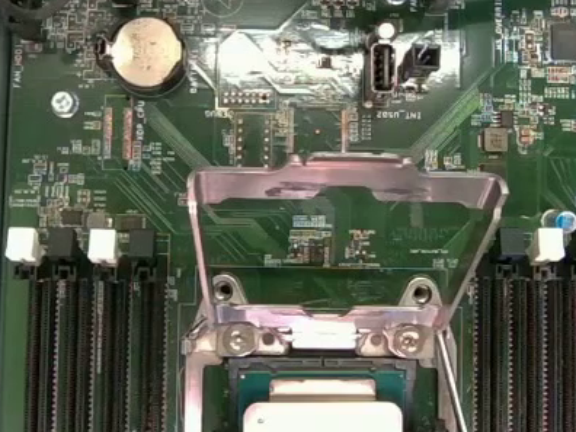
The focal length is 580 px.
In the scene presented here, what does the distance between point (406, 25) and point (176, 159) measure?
0.078 metres

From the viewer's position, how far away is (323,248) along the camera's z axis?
6.47 inches

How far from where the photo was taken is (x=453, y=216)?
16.6cm

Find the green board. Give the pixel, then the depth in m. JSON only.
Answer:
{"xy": [525, 104], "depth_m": 0.168}

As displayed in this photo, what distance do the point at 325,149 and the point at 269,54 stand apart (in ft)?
0.104

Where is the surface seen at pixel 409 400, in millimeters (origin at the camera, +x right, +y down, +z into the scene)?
(33, 51, 158)

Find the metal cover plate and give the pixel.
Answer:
(322, 178)

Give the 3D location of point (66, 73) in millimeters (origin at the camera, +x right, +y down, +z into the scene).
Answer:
(-64, -41, 165)

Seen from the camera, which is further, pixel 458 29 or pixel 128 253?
pixel 458 29

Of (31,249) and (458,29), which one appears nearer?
(31,249)

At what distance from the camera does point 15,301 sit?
159 mm

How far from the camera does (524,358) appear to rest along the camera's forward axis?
6.33 inches

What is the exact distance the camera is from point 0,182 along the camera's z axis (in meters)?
0.163

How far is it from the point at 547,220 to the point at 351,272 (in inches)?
2.32

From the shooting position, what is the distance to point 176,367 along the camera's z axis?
0.160m

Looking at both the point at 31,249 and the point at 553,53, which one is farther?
the point at 553,53

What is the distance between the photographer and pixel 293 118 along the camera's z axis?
16.6 centimetres

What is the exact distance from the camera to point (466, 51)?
0.168m
